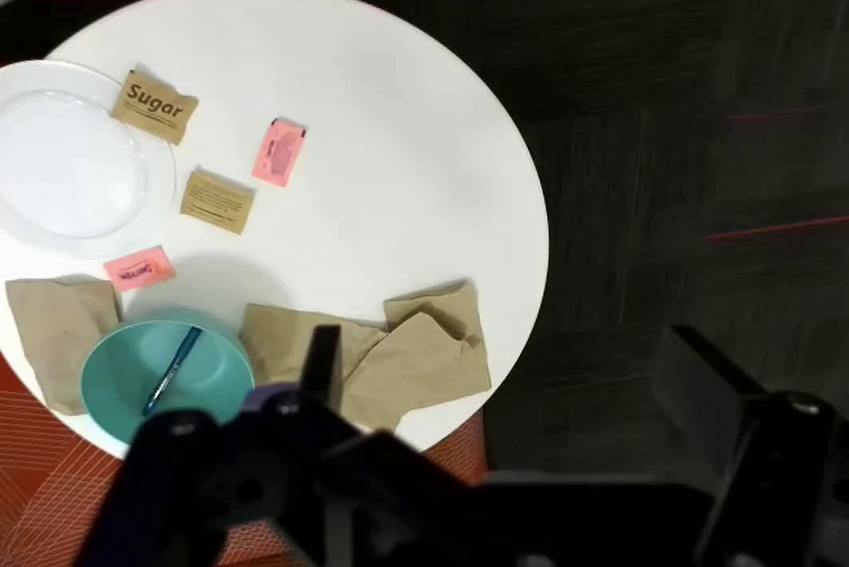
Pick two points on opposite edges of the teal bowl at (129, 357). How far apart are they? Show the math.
Actual size ≈ 16.6 cm
Opposite edges: (82, 390), (246, 356)
Apparent size = √((246 − 82)² + (390 − 356)²) = 167 px
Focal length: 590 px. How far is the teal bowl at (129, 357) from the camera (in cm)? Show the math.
Depth = focal length × actual size / apparent size = 590 × 16.6 / 167 = 58.6 cm
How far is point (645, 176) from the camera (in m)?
1.46
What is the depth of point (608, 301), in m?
1.62
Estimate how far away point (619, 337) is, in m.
1.69
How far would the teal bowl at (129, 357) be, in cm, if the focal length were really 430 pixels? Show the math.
Depth = focal length × actual size / apparent size = 430 × 16.6 / 167 = 42.7 cm
